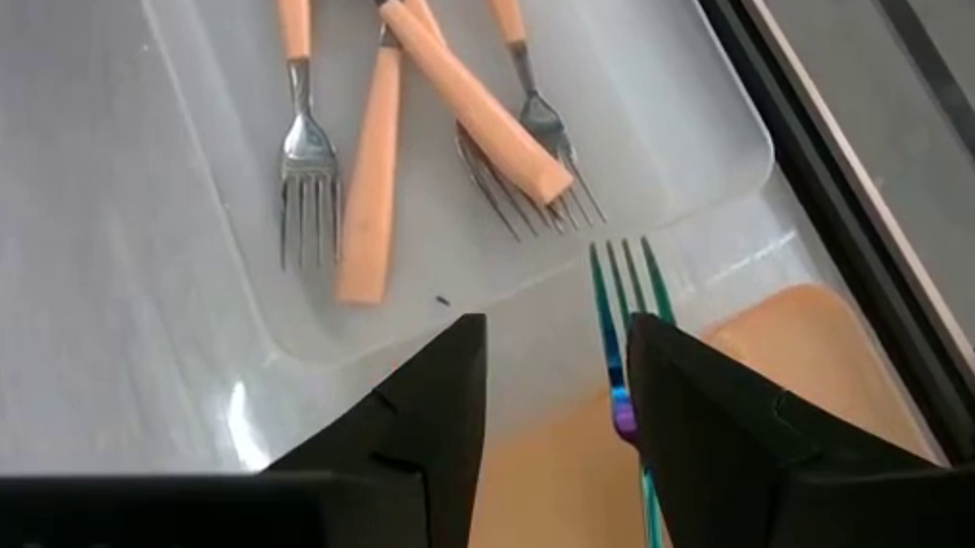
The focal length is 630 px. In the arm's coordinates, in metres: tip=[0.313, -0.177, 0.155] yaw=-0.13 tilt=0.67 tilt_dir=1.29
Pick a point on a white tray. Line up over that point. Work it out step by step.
White tray: pixel (641, 87)
Where the gripper would land: (493, 400)
Gap right in the image ≈ 0.065 m
Gap up in the image ≈ 0.141 m
Image right, in the arm's axes = (cos(yaw), sin(yaw)) = (cos(-0.13), sin(-0.13)) = (0.992, -0.130)
Image up, in the arm's axes = (-sin(yaw), cos(yaw)) = (0.130, 0.992)
Move = gap right × image right + gap up × image up = 0.065 × (0.992, -0.130) + 0.141 × (0.130, 0.992) = (0.083, 0.131) m
New position = tip + move = (0.313, -0.177) + (0.083, 0.131) = (0.396, -0.046) m
Length of the move = √(0.083² + 0.131²) = 0.155 m
Already lined up (within 0.02 m)? 0.155 ≥ 0.02, so no
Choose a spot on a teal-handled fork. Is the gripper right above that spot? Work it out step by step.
Teal-handled fork: pixel (658, 289)
Where the gripper would land: (493, 400)
Gap right in the image ≈ 0.047 m
Gap up in the image ≈ 0.032 m
Image right, in the arm's axes = (cos(yaw), sin(yaw)) = (cos(-0.13), sin(-0.13)) = (0.992, -0.130)
Image up, in the arm's axes = (-sin(yaw), cos(yaw)) = (0.130, 0.992)
Move = gap right × image right + gap up × image up = 0.047 × (0.992, -0.130) + 0.032 × (0.130, 0.992) = (0.051, 0.026) m
New position = tip + move = (0.313, -0.177) + (0.051, 0.026) = (0.364, -0.151) m
Length of the move = √(0.051² + 0.026²) = 0.057 m
Lined up (within 0.02 m)? 0.057 ≥ 0.02, so no
